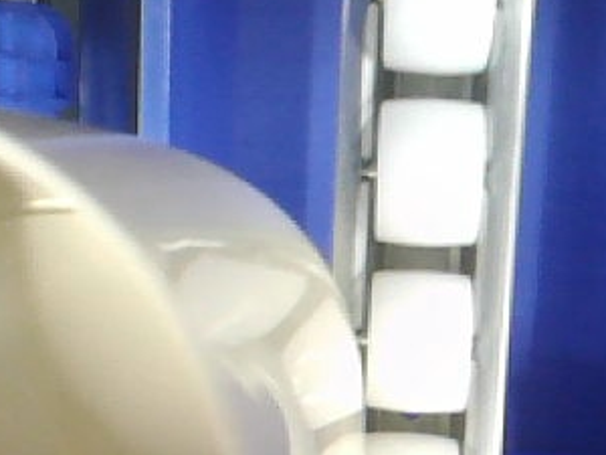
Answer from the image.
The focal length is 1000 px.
> How much distance separates the camera from the surface at <443, 162>?
(1) 20.4 cm (2) 30.4 cm
1
> The surface at <528, 395> is it farther from camera than the surface at <465, 168>?
(1) Yes (2) No
1
> Depth order question: does the surface at <207, 292> come after the surface at <572, 435> going away from the camera?
(1) Yes (2) No
2
> What distance is the surface at <203, 263> from the camera at?
(1) 10.4 cm (2) 17.5 cm
1
> From the viewpoint of this shot, is the surface at <59, 140> under 22 cm away?
(1) Yes (2) No
1
> I'd like to know the distance between the surface at <528, 395> and the surface at <59, 140>.
(1) 30.2 cm (2) 63.6 cm
2
> Measure the surface at <443, 162> to the surface at <207, 292>, straight line.
(1) 4.6 cm (2) 11.2 cm (3) 3.0 cm (4) 7.2 cm
2
